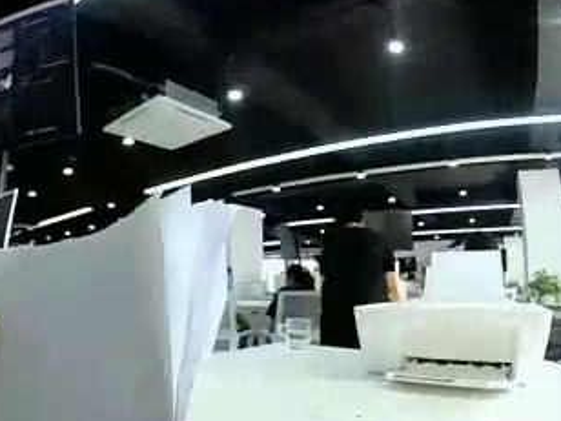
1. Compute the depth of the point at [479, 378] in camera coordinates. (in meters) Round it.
That's 0.62 m.
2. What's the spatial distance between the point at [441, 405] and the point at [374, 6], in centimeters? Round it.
It's about 287 cm.
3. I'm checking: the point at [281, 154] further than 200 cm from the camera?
Yes
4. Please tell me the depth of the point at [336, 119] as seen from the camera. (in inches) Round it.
It's about 170 in away.
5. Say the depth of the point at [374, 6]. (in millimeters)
Maybe 2645 mm.
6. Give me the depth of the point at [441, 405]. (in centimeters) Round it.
It's roughly 53 cm from the lens.
